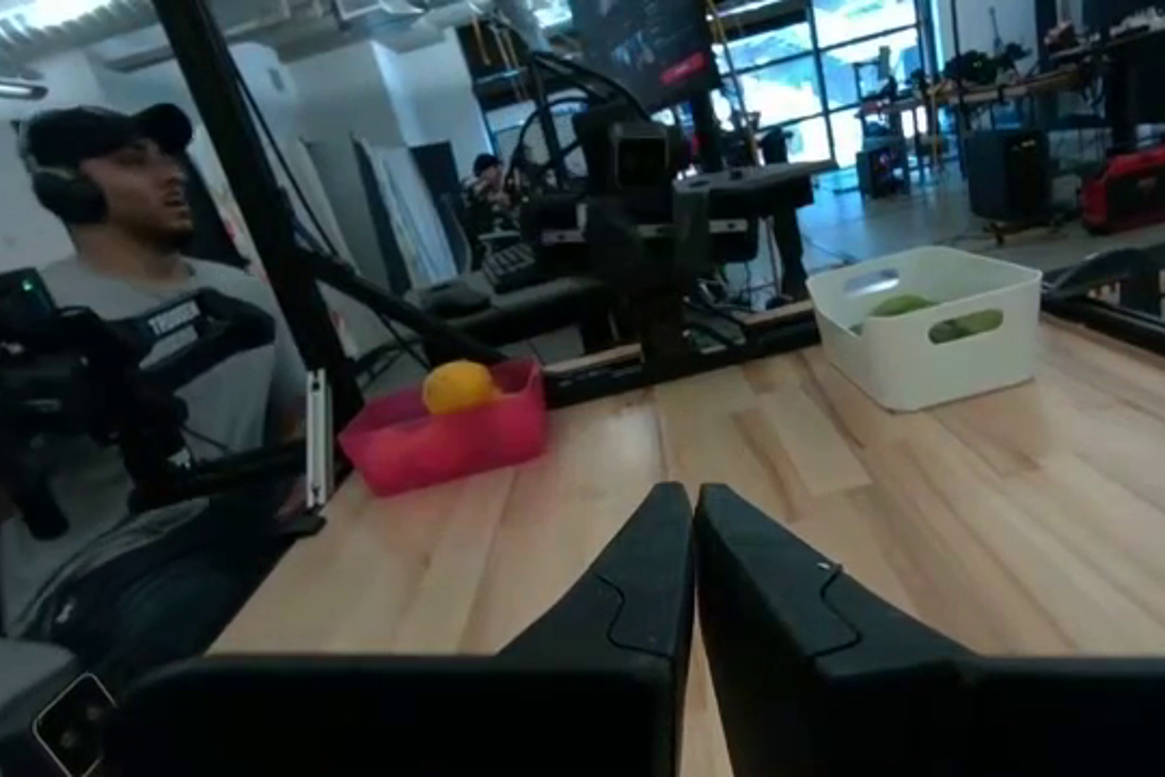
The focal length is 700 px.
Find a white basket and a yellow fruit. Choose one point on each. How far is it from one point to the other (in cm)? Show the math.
White basket: pixel (913, 374), depth ≈ 53.4 cm
Yellow fruit: pixel (458, 387), depth ≈ 63.3 cm
Gap across the image ≈ 37.1 cm
Depth gap = 63.3 − 53.4 = 9.9 cm
Total distance = √(gap across the image² + depth gap²) = √(37.1² + 9.9²) = 38.4 cm
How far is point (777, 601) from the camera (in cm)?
6.8
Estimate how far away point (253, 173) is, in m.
0.687
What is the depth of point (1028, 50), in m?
4.456
